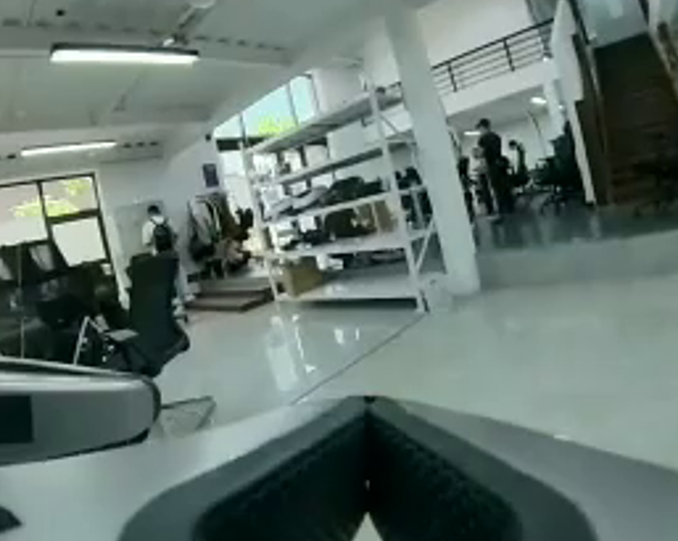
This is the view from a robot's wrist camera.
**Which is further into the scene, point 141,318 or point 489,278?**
point 489,278

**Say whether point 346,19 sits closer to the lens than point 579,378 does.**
No.

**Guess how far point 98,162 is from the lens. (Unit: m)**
5.09

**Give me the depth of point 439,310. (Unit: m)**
3.11

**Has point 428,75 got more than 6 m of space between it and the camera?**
No.

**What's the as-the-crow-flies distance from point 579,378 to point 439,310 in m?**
1.55

